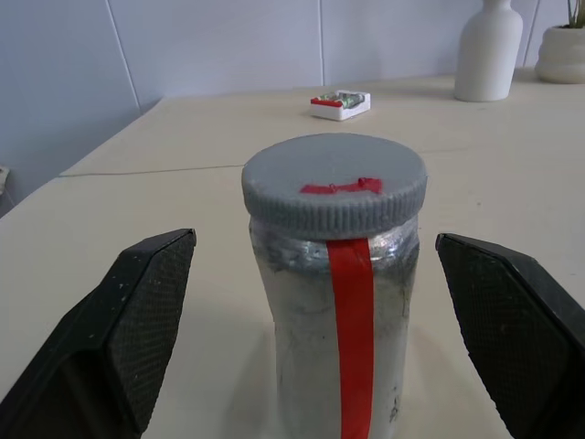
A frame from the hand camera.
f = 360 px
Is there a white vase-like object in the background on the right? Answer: Yes, a white vase-like object stands in the background on the right.
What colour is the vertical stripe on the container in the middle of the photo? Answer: The stripe is red.
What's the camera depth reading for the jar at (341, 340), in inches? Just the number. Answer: 3.4
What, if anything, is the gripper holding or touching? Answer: Nothing yet
